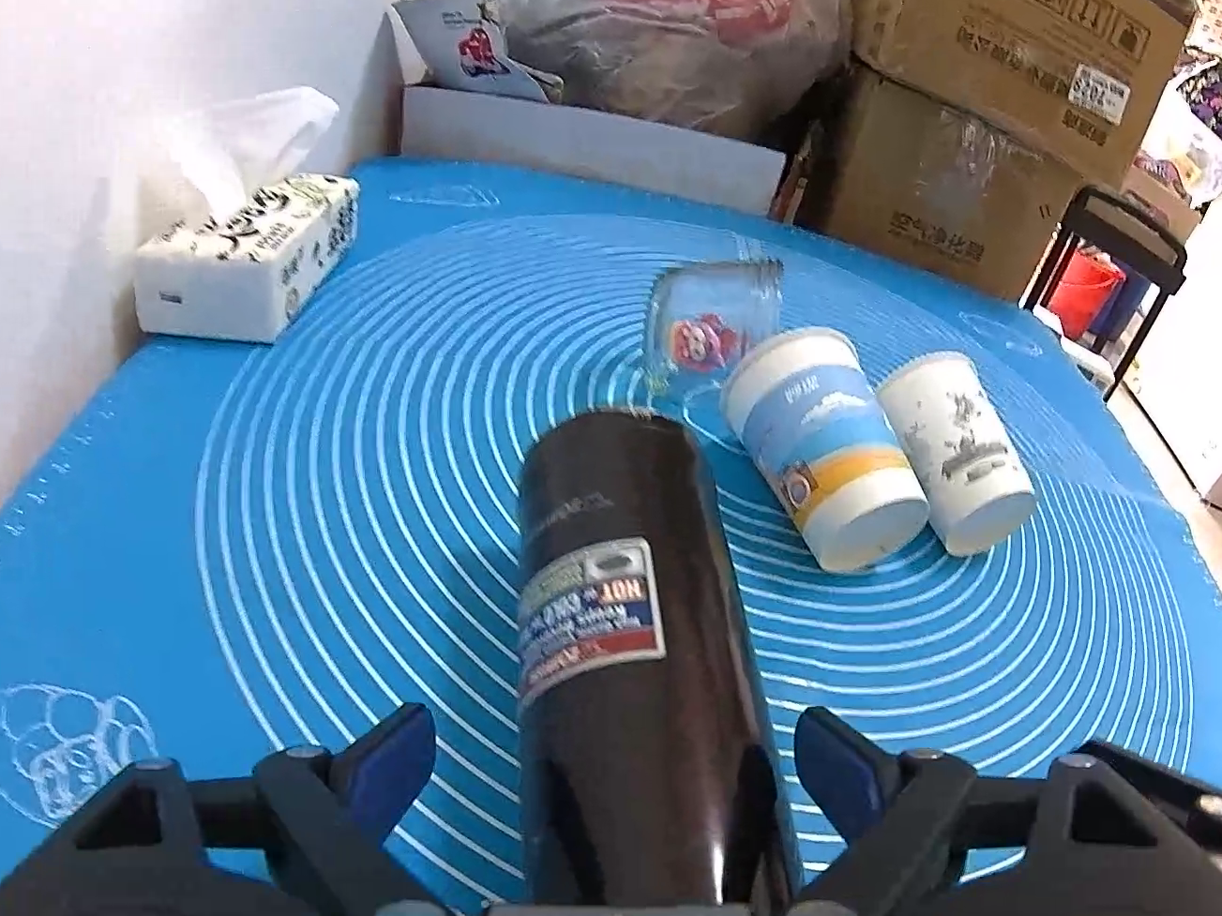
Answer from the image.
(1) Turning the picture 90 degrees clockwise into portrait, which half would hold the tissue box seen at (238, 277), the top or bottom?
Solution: top
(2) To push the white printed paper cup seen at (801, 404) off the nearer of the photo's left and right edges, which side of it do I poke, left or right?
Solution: left
